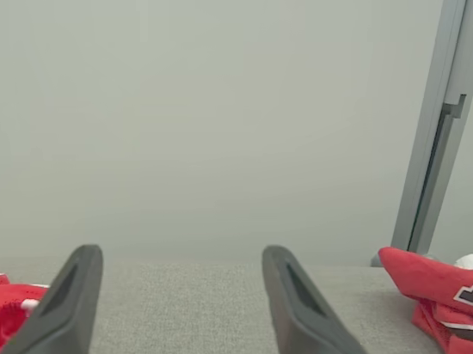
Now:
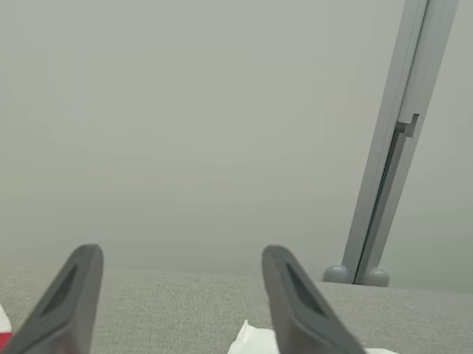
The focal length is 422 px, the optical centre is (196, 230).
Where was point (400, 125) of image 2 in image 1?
[446, 106]
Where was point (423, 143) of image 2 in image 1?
[471, 124]
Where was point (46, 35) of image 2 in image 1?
[88, 38]
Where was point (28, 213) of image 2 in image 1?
[77, 212]
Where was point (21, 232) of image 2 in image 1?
[70, 230]
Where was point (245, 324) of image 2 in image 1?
hidden
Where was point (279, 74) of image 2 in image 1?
[319, 61]
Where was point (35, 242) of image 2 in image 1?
[84, 239]
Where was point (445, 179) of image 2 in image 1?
out of view
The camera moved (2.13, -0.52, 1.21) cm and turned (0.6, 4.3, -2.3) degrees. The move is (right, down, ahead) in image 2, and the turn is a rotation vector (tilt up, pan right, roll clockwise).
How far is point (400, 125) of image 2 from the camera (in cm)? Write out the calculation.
Same point in image 1: (446, 106)
Lens distortion: small
Without the rotation = (446, 106) rotated by (-0.6, -4.3, 2.3) degrees = (409, 125)
Disparity in x = 409 - 400 = 9 px, too small to triangulate
Estimated depth ~ 63.2 cm
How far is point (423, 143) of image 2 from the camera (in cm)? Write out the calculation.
Same point in image 1: (471, 124)
Lens distortion: small
Without the rotation = (471, 124) rotated by (-0.6, -4.3, 2.3) degrees = (431, 143)
Disparity in x = 431 - 423 = 8 px, too small to triangulate
Estimated depth ~ 63.3 cm
